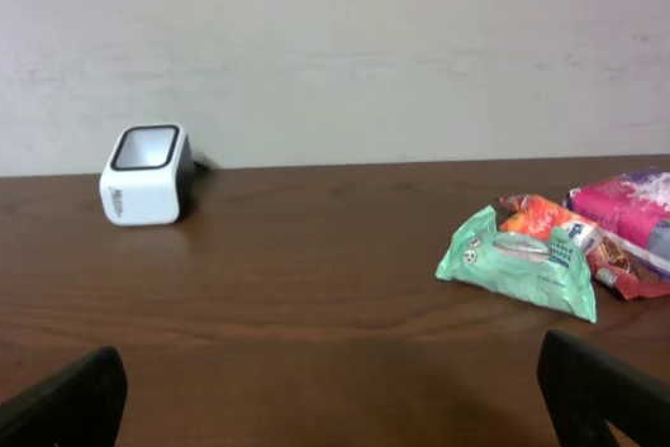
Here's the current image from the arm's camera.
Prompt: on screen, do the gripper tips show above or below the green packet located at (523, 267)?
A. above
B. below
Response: B

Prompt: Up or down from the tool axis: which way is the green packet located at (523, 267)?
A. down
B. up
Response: A

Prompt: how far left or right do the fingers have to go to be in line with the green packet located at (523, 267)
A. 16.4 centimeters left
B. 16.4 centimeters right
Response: B

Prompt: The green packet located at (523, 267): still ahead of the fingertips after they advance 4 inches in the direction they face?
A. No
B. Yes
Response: B

